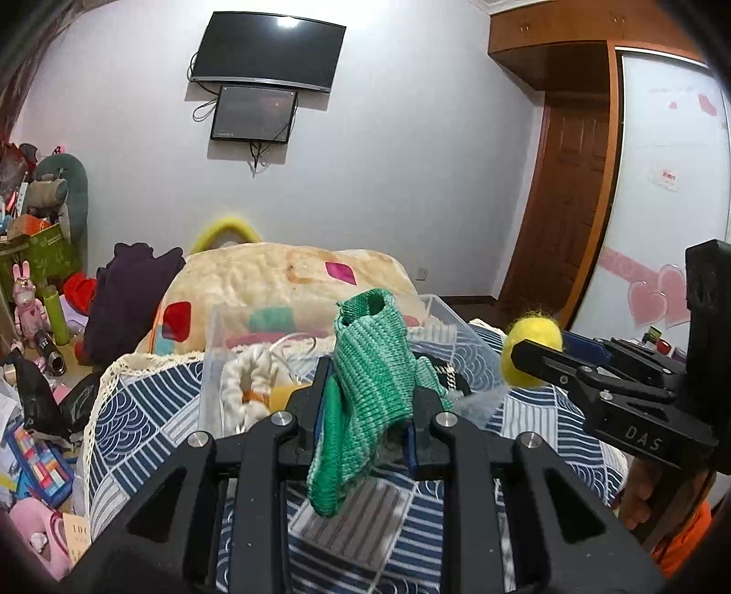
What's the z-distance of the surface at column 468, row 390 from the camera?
I'd say 27.0 centimeters.
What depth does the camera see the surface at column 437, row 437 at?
About 7.3 centimeters from the camera.
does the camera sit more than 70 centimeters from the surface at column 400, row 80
Yes.
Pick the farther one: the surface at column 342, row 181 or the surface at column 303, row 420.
The surface at column 342, row 181, by depth.
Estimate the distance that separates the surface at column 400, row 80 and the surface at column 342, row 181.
Straight line: 73.7 centimeters.
